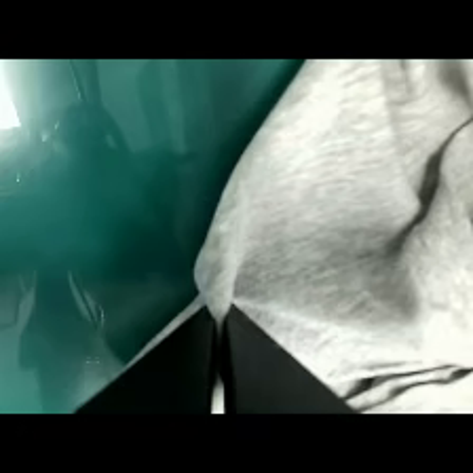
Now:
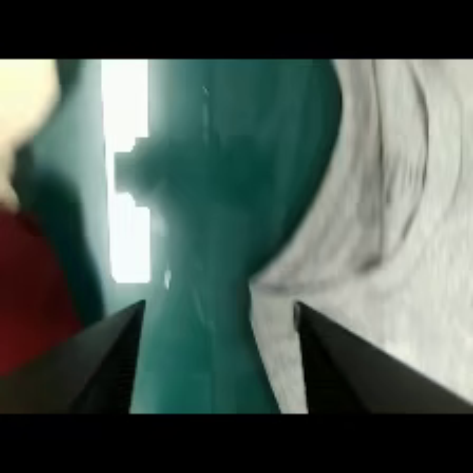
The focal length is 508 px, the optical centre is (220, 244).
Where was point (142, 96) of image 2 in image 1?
out of view
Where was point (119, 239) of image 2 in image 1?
out of view
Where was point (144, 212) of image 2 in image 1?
out of view
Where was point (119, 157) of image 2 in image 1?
out of view
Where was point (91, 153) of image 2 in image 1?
out of view
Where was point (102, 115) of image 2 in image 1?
out of view
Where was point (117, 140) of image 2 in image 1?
out of view
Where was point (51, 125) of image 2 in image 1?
out of view
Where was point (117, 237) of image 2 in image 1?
out of view
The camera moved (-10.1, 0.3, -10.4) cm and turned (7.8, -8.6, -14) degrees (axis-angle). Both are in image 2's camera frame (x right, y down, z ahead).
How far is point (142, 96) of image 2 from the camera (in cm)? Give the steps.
In image 1: out of view, so can't triangulate
Estimated depth ≈ 26.8 cm
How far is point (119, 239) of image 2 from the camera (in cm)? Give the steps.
In image 1: out of view, so can't triangulate
Estimated depth ≈ 29.0 cm
